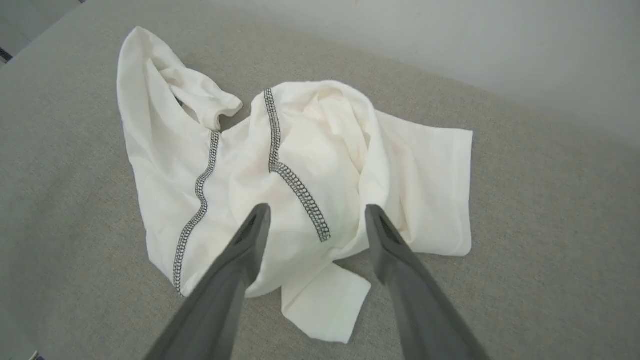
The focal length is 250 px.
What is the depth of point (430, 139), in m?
0.263
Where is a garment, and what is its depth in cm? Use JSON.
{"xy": [300, 165], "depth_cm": 17.9}
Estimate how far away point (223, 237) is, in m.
0.206
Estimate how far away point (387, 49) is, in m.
0.452
